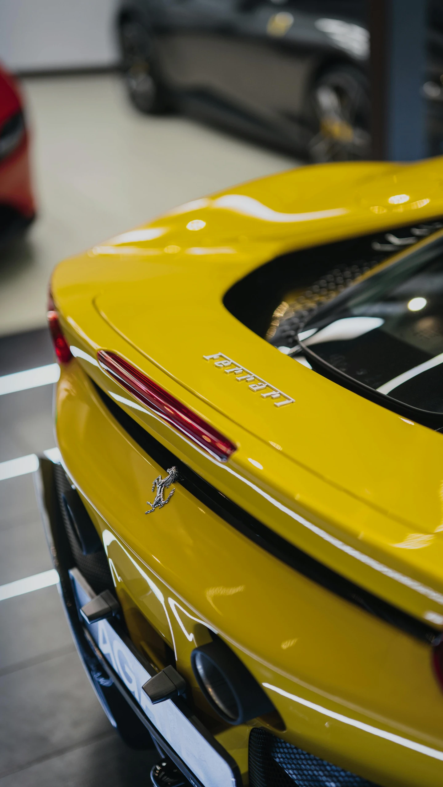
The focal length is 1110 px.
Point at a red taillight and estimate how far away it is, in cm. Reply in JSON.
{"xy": [166, 406], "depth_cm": 192.2}
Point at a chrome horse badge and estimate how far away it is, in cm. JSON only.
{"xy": [160, 489], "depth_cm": 196.4}
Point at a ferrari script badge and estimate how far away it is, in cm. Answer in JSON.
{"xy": [251, 378], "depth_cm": 196.8}
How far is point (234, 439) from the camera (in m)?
1.818
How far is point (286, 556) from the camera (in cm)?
179.8
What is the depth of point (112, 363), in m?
2.052
